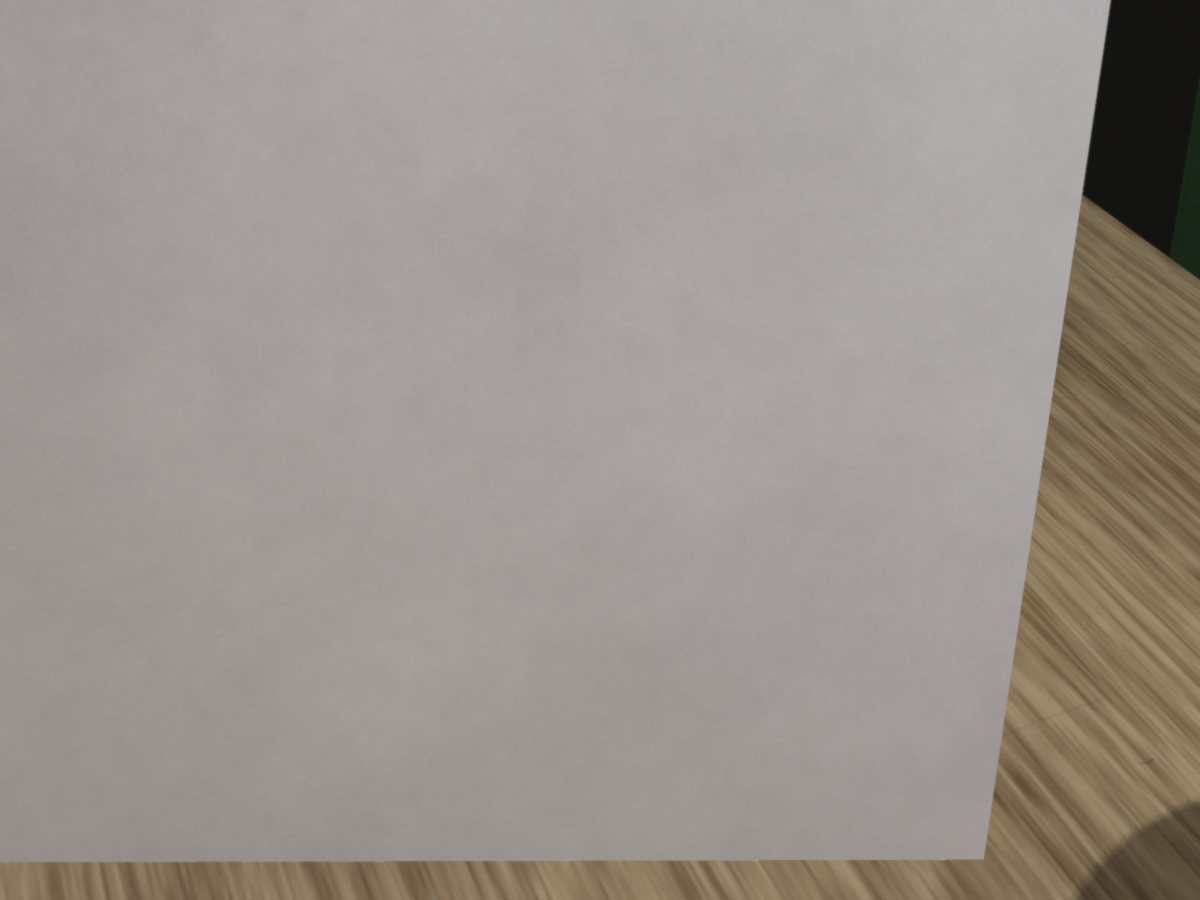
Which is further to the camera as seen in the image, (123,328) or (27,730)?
(27,730)

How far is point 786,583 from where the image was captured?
44.2cm

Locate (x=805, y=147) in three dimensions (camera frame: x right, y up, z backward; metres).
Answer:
(0.035, 0.052, -0.403)

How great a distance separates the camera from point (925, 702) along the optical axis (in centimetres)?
45.6

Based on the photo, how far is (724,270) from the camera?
0.413 metres

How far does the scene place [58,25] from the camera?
1.263 feet

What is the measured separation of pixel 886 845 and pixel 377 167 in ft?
0.574

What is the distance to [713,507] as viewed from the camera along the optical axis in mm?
434

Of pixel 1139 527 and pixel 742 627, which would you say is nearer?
pixel 742 627

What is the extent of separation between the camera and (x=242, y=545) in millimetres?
431

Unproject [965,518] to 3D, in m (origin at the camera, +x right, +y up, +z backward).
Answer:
(0.068, -0.013, -0.438)

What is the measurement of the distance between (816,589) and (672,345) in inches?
2.31

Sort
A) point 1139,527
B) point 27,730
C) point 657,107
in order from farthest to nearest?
point 1139,527
point 27,730
point 657,107

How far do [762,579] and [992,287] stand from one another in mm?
71

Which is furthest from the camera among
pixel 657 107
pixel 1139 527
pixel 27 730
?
pixel 1139 527

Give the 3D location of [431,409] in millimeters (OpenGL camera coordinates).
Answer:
(-30, 7, -421)

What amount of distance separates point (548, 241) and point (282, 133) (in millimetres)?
49

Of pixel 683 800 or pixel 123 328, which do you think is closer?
pixel 123 328

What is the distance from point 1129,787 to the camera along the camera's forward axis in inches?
19.69

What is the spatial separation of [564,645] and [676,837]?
5.1 centimetres

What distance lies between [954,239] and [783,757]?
0.111 m

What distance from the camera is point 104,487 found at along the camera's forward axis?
423 millimetres

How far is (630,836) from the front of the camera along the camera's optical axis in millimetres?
466
